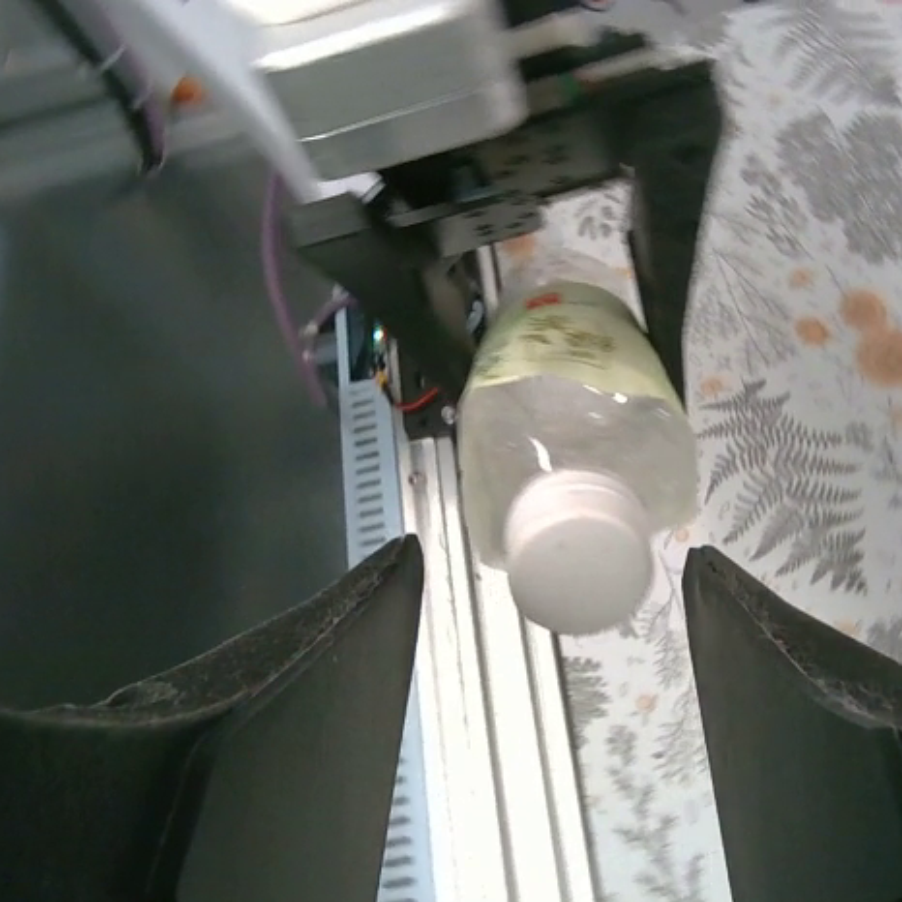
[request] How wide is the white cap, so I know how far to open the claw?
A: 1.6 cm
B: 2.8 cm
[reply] B
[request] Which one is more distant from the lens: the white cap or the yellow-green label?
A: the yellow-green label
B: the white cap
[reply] A
